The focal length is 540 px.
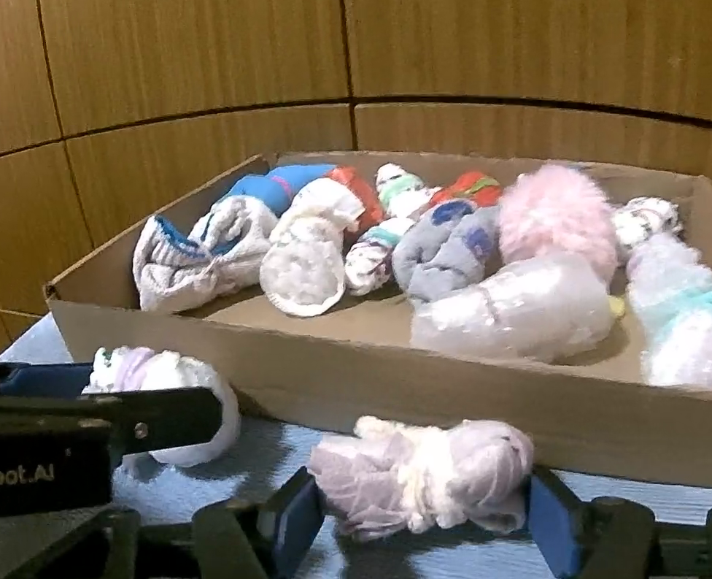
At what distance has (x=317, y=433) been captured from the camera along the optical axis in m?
0.195

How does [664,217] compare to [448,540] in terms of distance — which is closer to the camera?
[448,540]

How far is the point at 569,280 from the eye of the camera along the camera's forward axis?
197mm

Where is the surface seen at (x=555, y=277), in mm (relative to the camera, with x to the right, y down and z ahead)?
(75, -6, 198)

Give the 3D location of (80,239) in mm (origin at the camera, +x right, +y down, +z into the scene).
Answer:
(-306, -63, 546)

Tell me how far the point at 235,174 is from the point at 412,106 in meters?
0.124

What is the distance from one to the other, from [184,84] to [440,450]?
373 millimetres

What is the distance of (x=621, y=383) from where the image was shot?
0.134 m

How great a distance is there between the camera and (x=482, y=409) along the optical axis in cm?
15.9

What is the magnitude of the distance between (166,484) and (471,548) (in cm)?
11.1

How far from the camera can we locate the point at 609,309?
0.201 meters

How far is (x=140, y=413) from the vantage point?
5.59 inches

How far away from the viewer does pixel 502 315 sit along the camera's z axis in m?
0.193

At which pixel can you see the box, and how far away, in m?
(500, 401), 0.155 m

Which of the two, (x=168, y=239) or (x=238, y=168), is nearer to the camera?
(x=168, y=239)

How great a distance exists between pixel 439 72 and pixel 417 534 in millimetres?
276

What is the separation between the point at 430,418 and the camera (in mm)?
169

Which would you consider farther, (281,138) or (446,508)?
(281,138)
